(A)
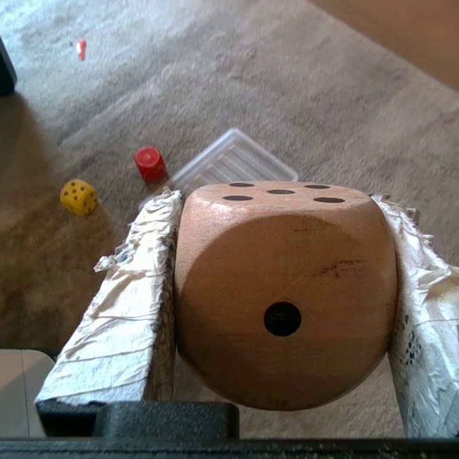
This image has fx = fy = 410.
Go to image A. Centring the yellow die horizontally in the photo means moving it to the right.
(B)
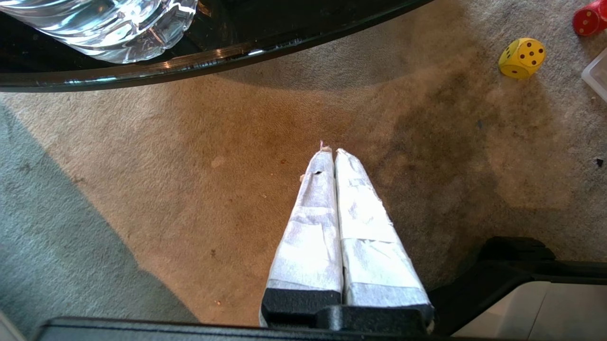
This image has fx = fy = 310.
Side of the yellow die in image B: right.
